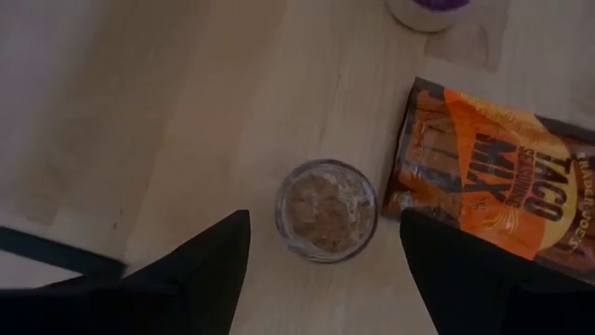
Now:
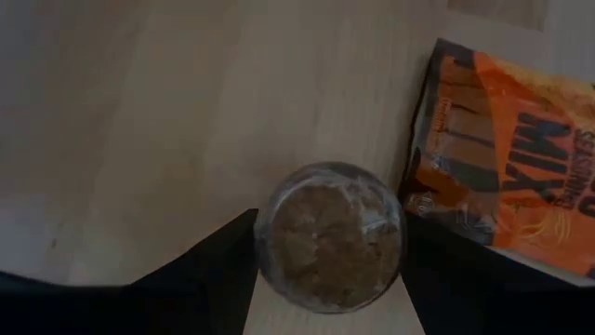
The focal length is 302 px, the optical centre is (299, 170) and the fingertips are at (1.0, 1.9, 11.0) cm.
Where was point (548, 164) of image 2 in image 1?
[499, 172]
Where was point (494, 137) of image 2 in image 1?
[458, 151]
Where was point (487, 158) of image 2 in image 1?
[453, 166]
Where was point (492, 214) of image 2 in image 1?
[457, 210]
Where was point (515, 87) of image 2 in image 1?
[475, 114]
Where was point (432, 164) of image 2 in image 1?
[411, 170]
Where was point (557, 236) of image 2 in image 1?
[508, 228]
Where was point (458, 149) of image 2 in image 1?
[431, 159]
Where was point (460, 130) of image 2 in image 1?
[432, 145]
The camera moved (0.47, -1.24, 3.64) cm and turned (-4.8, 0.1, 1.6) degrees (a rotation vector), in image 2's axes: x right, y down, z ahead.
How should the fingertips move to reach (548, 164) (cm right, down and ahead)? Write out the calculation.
In image 1: (499, 172)
Lens distortion: small
Corrected for the turn = (499, 172) rotated by (4.8, -0.1, -1.6) degrees = (499, 141)
Parallax in x = 499 - 548 = -49 px
Pixels from centre = 499 - 299 = 200 px
Depth = (focal length * move right - pixels from centre * move ahead) / parallax = (302 * 0.47 - 200 * 3.64) / (-49) = (141.94 - 728) / (-49) = -586.06 / (-49) = 12.0 cm
Right of the camera = (x - centre x) * depth / focal length = (548 - 299) * 12.0 / 302 = 9.9 cm
Down from the camera = (y - centre y) * depth / focal length = (164 - 170) * 12.0 / 302 = -0.2 cm
Offset = (right, down, depth) - fingertips = (9.9, -0.2, 12.0) - (1.0, 1.9, 11.0) = (8.9, -2.1, 1.0) cm
Would the fingertips close on that exact spot? no
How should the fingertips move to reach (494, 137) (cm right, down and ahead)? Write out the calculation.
In image 1: (458, 151)
Lens distortion: small
Corrected for the turn = (458, 151) rotated by (4.8, -0.1, -1.6) degrees = (458, 121)
Parallax in x = 458 - 494 = -36 px
Pixels from centre = 458 - 299 = 159 px
Depth = (focal length * move right - pixels from centre * move ahead) / parallax = (302 * 0.47 - 159 * 3.64) / (-36) = (141.94 - 578.76) / (-36) = -436.82 / (-36) = 12.1 cm
Right of the camera = (x - centre x) * depth / focal length = (494 - 299) * 12.1 / 302 = 7.8 cm
Down from the camera = (y - centre y) * depth / focal length = (137 - 170) * 12.1 / 302 = -1.3 cm
Offset = (right, down, depth) - fingertips = (7.8, -1.3, 12.1) - (1.0, 1.9, 11.0) = (6.8, -3.2, 1.1) cm
Would the fingertips close on that exact spot? no
